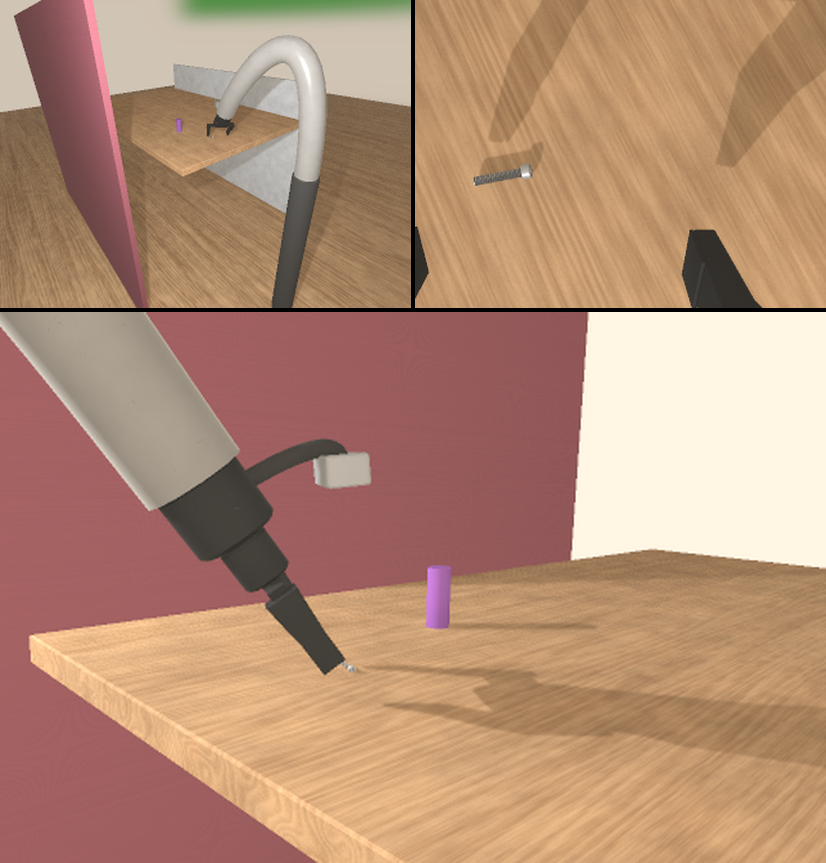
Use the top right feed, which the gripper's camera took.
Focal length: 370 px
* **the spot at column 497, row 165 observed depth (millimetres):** 156
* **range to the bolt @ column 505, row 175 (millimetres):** 151
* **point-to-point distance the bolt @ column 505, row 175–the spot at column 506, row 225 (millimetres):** 21
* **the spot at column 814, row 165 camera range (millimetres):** 162
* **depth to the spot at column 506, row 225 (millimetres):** 152
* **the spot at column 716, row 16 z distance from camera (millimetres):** 171
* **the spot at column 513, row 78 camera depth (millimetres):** 162
